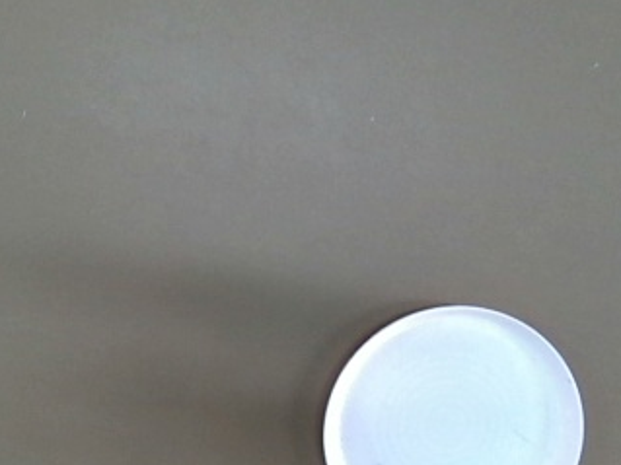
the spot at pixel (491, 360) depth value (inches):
21
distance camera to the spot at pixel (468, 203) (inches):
21
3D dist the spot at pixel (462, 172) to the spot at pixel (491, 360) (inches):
5
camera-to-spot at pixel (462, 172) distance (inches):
21
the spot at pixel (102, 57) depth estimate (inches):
20
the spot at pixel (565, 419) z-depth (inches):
22
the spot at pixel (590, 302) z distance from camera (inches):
22
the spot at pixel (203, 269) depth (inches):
21
